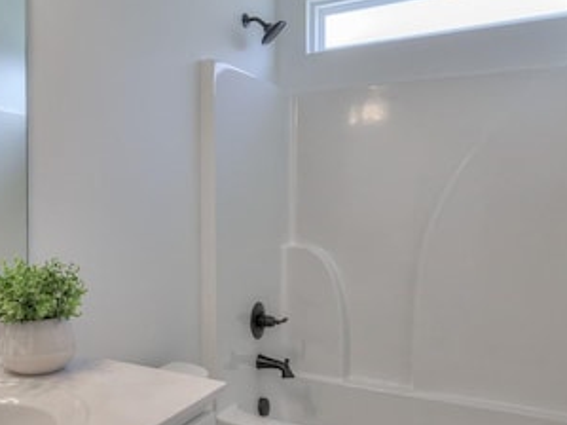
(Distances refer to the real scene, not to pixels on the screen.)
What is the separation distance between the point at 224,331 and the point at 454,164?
125 cm

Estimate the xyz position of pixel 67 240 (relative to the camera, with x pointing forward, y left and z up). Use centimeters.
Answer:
(134, 58, -7)

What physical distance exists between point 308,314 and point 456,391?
696mm

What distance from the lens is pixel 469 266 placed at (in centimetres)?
246

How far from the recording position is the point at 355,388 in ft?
8.20

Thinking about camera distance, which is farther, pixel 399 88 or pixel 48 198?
pixel 399 88

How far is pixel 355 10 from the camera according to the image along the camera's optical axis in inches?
106

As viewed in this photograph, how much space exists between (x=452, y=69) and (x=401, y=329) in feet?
3.88

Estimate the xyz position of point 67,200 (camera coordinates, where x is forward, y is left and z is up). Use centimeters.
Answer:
(133, 58, 3)

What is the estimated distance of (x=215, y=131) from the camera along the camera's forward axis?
78.1 inches

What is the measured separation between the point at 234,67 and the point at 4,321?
4.85 feet

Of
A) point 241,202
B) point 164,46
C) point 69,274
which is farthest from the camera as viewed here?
point 241,202

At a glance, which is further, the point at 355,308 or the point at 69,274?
the point at 355,308

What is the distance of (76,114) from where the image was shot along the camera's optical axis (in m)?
1.36

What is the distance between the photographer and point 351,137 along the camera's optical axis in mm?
2594

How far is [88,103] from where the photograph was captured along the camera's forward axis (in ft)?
4.59

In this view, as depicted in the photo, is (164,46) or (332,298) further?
(332,298)

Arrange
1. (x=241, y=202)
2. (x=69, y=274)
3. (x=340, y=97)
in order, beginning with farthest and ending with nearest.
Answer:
(x=340, y=97) > (x=241, y=202) > (x=69, y=274)

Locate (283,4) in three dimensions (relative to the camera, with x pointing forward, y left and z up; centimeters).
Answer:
(273, 2, 106)

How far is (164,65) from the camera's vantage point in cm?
176

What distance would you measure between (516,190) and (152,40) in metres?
1.63

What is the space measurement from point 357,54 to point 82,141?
1619 millimetres

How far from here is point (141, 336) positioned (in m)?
1.62
